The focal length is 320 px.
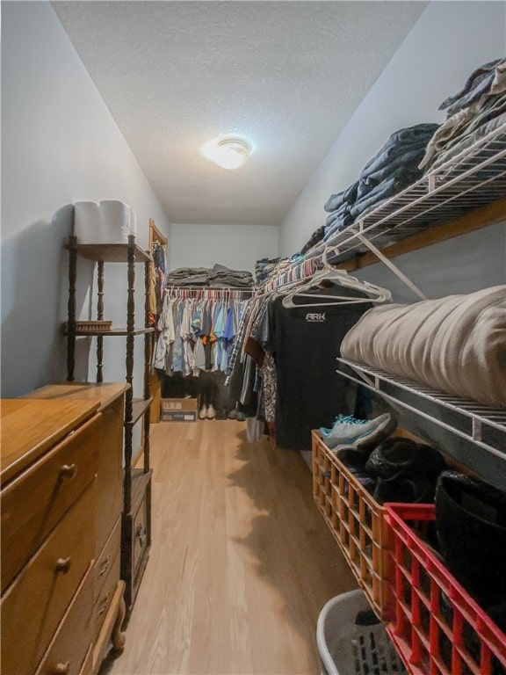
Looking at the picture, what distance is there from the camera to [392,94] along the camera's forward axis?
1492 mm

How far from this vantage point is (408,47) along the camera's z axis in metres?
1.36

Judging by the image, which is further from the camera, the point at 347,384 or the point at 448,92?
the point at 347,384

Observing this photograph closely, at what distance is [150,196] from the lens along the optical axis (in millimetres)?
2992

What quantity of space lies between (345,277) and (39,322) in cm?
128

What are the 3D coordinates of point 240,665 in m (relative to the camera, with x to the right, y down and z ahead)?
(-0.04, 1.11, 1.09)

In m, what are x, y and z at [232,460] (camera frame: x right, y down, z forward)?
(-0.17, 1.01, 2.65)

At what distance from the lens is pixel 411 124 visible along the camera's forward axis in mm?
1343

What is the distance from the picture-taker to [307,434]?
4.86 feet

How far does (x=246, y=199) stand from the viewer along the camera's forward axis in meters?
3.33

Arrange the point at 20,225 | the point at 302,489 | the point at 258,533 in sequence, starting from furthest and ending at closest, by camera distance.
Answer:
1. the point at 302,489
2. the point at 258,533
3. the point at 20,225

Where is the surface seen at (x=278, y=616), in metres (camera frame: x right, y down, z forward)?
(0.10, 1.10, 1.27)

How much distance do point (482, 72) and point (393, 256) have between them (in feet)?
2.28

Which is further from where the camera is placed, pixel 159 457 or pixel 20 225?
pixel 159 457

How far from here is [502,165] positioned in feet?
2.46

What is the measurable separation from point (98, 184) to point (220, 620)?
2127 millimetres

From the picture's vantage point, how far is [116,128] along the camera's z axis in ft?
6.57

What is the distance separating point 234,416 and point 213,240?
2300 mm

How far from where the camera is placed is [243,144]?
2191 millimetres

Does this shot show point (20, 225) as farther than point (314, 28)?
No

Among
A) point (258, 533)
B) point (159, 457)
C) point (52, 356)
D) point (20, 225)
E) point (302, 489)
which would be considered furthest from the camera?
point (159, 457)

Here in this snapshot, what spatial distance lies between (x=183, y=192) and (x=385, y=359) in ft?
9.41

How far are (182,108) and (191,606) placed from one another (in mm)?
2471
